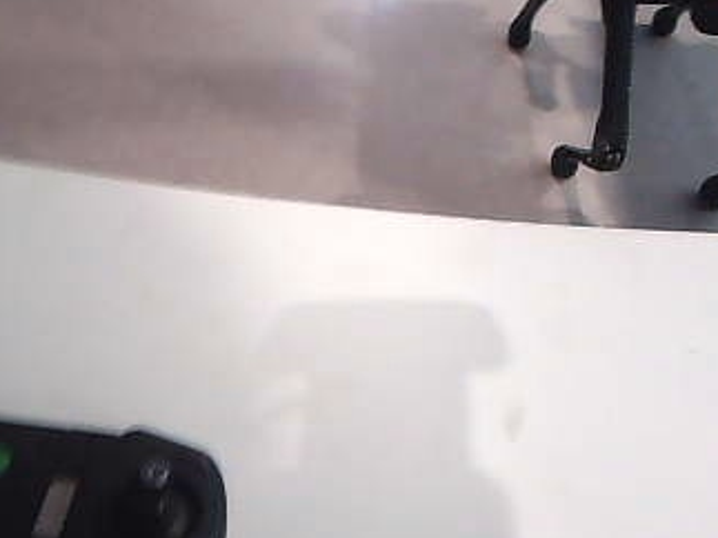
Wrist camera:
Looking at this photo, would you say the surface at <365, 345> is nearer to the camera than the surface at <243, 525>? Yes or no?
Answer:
No
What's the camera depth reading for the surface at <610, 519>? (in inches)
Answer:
13.9
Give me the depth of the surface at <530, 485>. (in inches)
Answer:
14.1
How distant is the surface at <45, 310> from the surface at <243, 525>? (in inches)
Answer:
4.8
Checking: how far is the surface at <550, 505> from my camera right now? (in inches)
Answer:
13.9
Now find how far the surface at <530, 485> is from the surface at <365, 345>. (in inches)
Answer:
3.2
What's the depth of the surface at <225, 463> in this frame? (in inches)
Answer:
13.7
